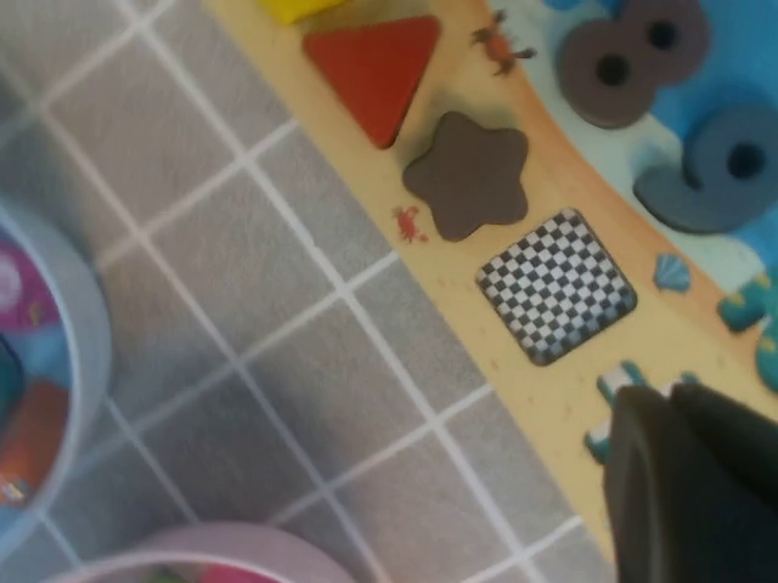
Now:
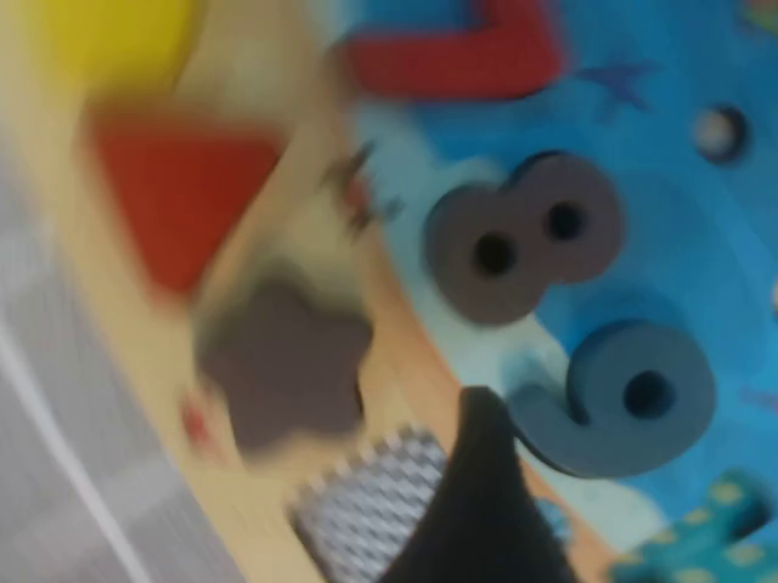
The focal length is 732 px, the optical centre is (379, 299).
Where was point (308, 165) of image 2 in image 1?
[465, 28]
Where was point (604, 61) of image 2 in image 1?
out of view
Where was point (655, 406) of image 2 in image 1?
[753, 168]
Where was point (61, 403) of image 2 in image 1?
[317, 228]
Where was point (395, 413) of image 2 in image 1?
[551, 203]
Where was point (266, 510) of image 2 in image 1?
[465, 285]
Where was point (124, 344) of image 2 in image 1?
[354, 180]
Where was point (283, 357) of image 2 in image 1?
[464, 172]
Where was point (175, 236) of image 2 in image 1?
[380, 96]
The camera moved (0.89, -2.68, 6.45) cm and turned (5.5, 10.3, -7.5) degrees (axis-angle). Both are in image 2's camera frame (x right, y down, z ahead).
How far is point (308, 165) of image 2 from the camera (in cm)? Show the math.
In image 1: (465, 28)
Lens distortion: small
With the camera's turn undone = (465, 28) rotated by (-5.5, -10.3, 7.5) degrees = (361, 112)
Parallax in x = 361 - 308 = 53 px
Pixels from centre = 361 - 379 = -18 px
Depth = (focal length × move right - pixels from centre × move ahead) / parallax = (732 × 0.89 - (-18) × 6.45) / 53 = (651.48 - (-116.1)) / 53 = 767.58 / 53 = 14.5 cm
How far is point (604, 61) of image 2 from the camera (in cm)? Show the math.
In image 1: out of view, so can't triangulate
Depth ≈ 15.2 cm
